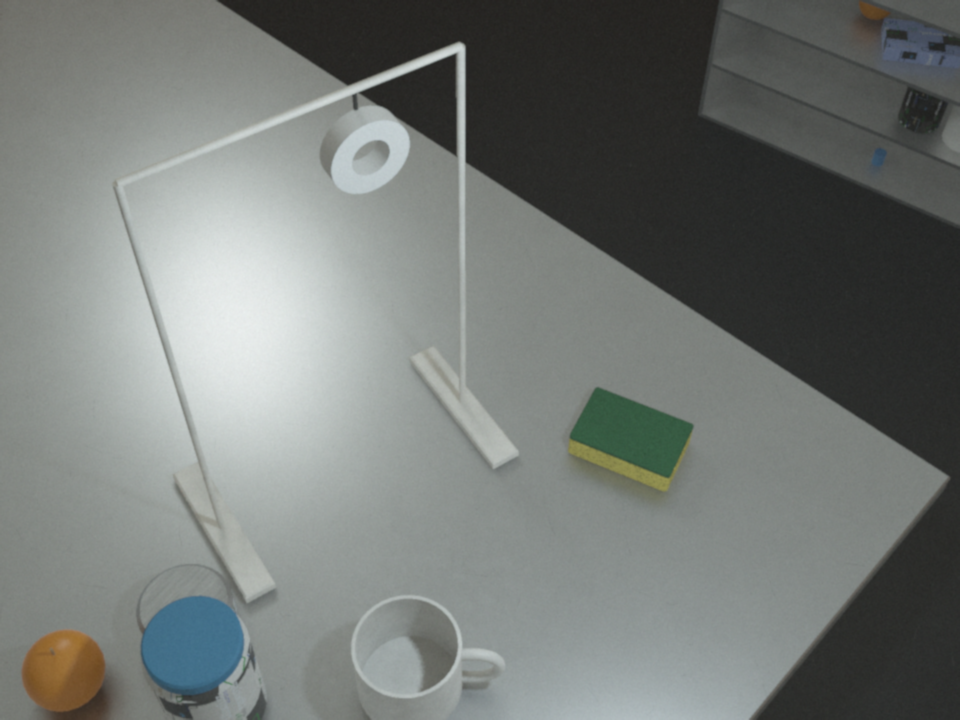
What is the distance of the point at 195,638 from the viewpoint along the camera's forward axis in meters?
0.970

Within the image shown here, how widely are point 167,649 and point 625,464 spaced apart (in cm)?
47.1

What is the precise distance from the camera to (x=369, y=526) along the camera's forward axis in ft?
3.880

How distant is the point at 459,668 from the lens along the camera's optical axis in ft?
3.378

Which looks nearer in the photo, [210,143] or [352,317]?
[210,143]

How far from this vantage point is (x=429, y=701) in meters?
1.013

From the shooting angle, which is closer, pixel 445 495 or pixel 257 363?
pixel 445 495

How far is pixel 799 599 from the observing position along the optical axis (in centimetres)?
113.9

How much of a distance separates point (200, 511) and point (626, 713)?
43.9cm

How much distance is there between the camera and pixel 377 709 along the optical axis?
1033 mm

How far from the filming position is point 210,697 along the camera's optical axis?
0.960 metres

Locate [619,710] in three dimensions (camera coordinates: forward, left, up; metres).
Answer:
(1.071, -0.121, -0.304)

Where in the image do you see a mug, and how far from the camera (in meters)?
(413, 660), 1.094 meters

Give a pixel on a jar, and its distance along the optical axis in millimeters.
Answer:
[202, 662], 957 millimeters

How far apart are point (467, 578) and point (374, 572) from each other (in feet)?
0.286

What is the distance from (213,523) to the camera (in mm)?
1170

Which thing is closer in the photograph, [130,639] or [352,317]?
[130,639]

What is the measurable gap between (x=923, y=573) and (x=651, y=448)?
3.061 feet

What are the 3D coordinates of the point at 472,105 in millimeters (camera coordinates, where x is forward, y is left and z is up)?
(2610, 16, 538)
